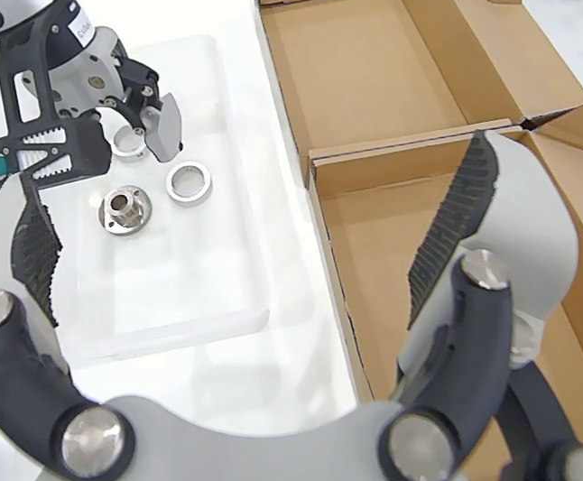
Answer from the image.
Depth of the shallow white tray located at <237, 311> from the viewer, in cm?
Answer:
about 42.8 centimetres
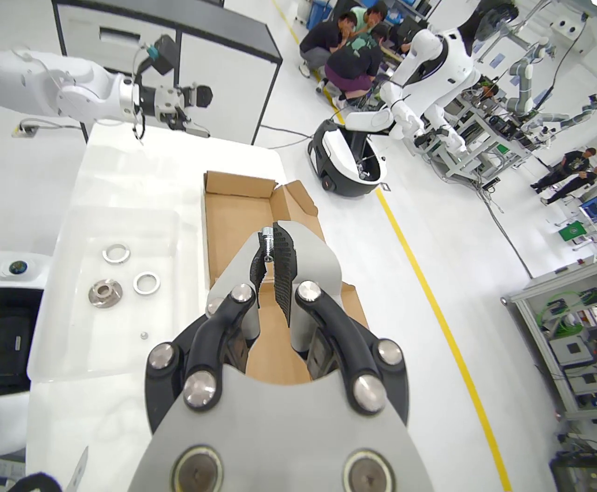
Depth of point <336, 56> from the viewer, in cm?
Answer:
about 257.3 centimetres
